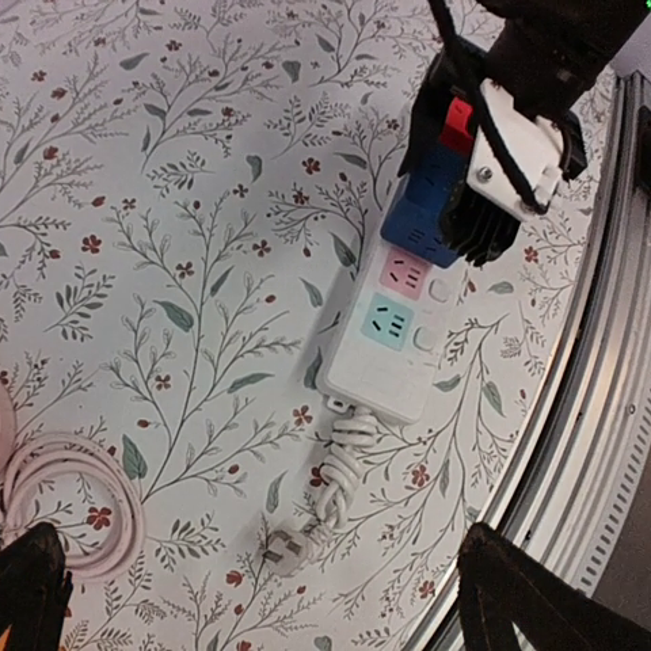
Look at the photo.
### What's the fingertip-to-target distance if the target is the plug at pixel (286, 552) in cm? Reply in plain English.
The gap is 21.7 cm.

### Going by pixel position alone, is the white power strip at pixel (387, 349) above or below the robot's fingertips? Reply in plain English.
In the 2D image, the white power strip at pixel (387, 349) is above the robot's fingertips.

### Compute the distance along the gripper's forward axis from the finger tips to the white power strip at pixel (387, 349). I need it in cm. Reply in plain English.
Approximately 21.7 cm.

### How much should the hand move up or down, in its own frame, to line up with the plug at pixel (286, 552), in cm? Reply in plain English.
The gripper's vertical error to the plug at pixel (286, 552), expressed in its own frame, is 17.4 cm down.

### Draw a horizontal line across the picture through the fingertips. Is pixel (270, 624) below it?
Yes.

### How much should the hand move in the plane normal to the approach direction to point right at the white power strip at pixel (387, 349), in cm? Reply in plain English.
The gripper should go 8.8 cm to the right and 6.6 cm down.

